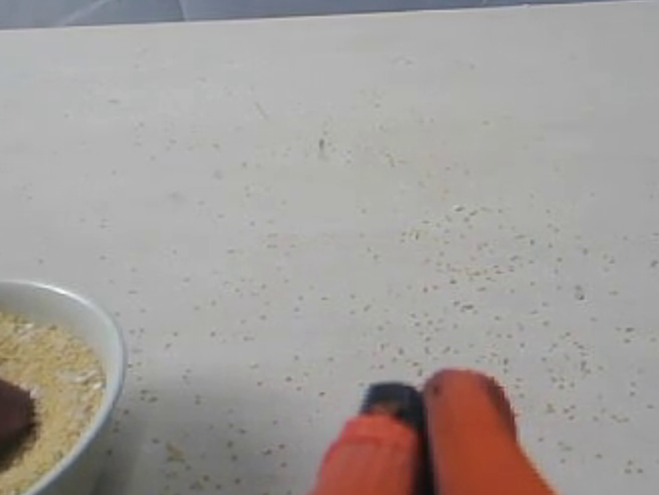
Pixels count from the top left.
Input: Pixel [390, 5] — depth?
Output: 754 millimetres.
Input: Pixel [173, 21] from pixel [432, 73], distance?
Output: 274 millimetres.
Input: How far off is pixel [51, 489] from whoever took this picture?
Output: 300 millimetres.
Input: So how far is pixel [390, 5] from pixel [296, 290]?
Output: 387 millimetres.
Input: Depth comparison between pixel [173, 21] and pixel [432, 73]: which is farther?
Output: Pixel [173, 21].
